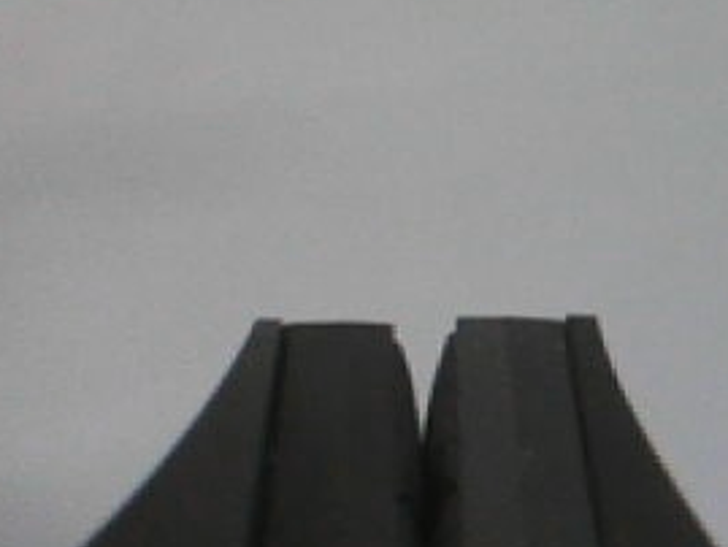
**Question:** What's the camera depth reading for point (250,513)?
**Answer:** 0.10 m

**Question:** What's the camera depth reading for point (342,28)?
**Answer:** 1.76 m

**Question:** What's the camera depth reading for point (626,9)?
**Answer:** 1.69 m

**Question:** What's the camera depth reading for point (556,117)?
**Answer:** 1.56 m

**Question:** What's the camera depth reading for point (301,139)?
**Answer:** 1.60 m

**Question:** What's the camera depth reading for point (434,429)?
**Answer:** 0.12 m

